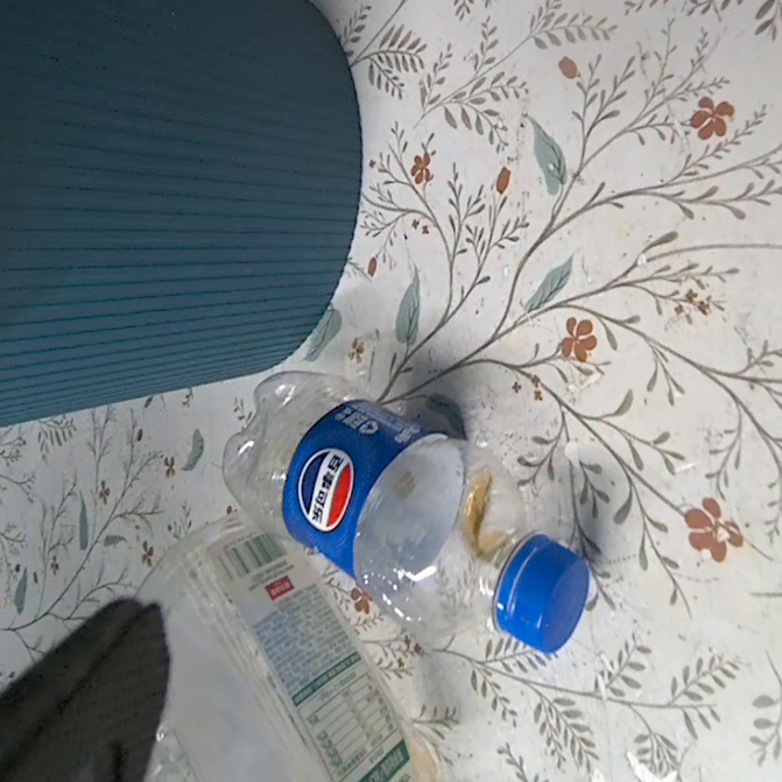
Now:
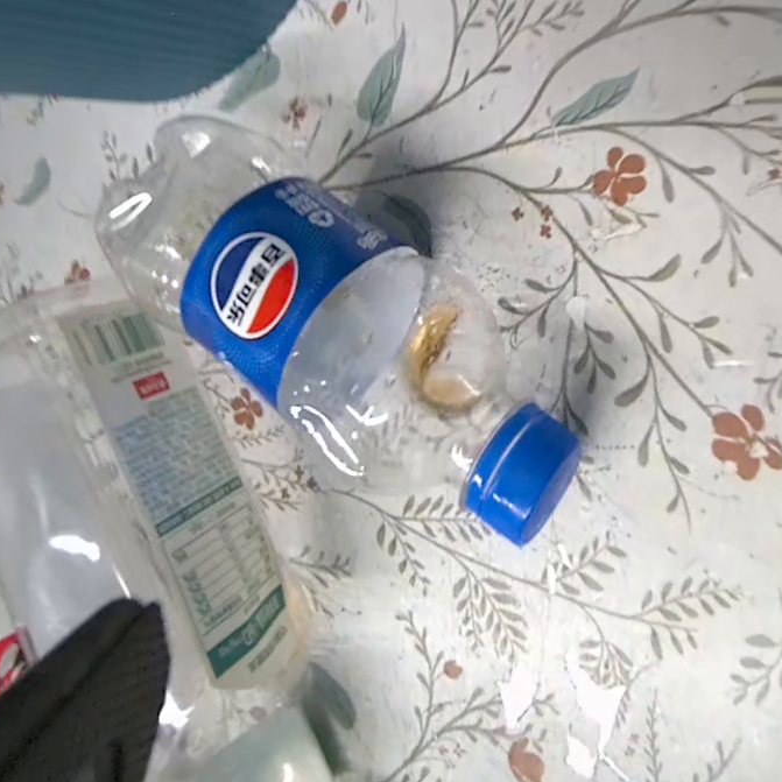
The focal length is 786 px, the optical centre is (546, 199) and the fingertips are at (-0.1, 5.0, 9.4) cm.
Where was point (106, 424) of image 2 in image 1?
[247, 623]
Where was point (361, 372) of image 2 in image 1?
[402, 537]
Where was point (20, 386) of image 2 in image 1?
[187, 606]
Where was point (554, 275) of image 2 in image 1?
[551, 429]
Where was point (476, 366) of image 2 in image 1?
[511, 517]
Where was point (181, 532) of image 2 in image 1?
[312, 700]
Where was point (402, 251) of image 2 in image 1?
[432, 437]
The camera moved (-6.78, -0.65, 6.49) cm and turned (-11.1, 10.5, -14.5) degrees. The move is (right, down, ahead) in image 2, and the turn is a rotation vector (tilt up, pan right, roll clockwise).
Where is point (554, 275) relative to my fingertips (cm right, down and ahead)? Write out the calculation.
Match in image 1: (551, 429)
Lens distortion: small
Without the rotation = (551, 429) rotated by (11.1, -10.5, 14.5) degrees = (371, 251)
Disparity in x = 371 - 554 = -183 px
Pixels from centre = 371 - 546 = -175 px
Depth = (focal length * move right - pixels from centre * move ahead) / disparity = (786 * (-6.78) - (-175) * 6.49) / (-183) = (-5329.08 - (-1135.75)) / (-183) = -4193.33 / (-183) = 22.9 cm
Right of the camera = (x - centre x) * depth / focal length = (554 - 546) * 22.9 / 786 = 0.2 cm
Down from the camera = (y - centre y) * depth / focal length = (275 - 199) * 22.9 / 786 = 2.2 cm
Offset = (right, down, depth) - fingertips = (0.2, 2.2, 22.9) - (-0.1, 5.0, 9.4) = (0.3, -2.8, 13.5) cm
Between the fingers? no
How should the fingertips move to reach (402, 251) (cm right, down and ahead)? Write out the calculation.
Match in image 1: (432, 437)
Lens distortion: small
Without the rotation = (432, 437) rotated by (11.1, -10.5, 14.5) degrees = (248, 232)
Disparity in x = 248 - 402 = -154 px
Pixels from centre = 248 - 546 = -298 px
Depth = (focal length * move right - pixels from centre * move ahead) / disparity = (786 * (-6.78) - (-298) * 6.49) / (-154) = (-5329.08 - (-1934.02)) / (-154) = -3395.06 / (-154) = 22.0 cm
Right of the camera = (x - centre x) * depth / focal length = (402 - 546) * 22.0 / 786 = -4.0 cm
Down from the camera = (y - centre y) * depth / focal length = (251 - 199) * 22.0 / 786 = 1.5 cm
Offset = (right, down, depth) - fingertips = (-4.0, 1.5, 22.0) - (-0.1, 5.0, 9.4) = (-3.9, -3.5, 12.6) cm
Between the fingers? no
